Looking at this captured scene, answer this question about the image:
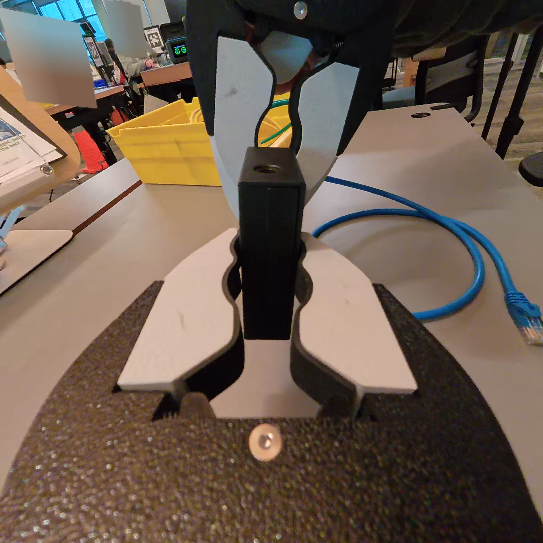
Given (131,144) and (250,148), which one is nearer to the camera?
(250,148)

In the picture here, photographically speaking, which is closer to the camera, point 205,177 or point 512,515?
point 512,515

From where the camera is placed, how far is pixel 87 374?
6.5cm

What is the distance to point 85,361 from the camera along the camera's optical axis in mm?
68

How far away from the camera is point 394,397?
62 mm

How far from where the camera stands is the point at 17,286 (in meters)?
0.326

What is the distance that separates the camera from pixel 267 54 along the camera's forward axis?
13.5cm

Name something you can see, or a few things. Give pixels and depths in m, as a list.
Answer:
- grey table (120, 283): 0.296 m
- yellow bin (161, 150): 0.427 m
- switch (271, 206): 0.097 m
- wooden stand (64, 141): 0.349 m

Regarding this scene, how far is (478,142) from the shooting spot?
400 mm

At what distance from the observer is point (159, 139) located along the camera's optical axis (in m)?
0.411

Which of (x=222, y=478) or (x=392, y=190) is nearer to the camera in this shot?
(x=222, y=478)

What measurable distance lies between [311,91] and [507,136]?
37.74 inches

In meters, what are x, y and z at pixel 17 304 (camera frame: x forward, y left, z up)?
(0.299, 0.282, -0.035)

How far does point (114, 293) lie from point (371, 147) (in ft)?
1.460

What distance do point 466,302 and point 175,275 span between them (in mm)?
208

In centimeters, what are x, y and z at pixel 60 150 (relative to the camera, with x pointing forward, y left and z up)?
(33.7, 27.3, 15.8)

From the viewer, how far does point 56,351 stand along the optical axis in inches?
9.43

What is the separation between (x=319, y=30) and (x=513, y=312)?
0.693 ft
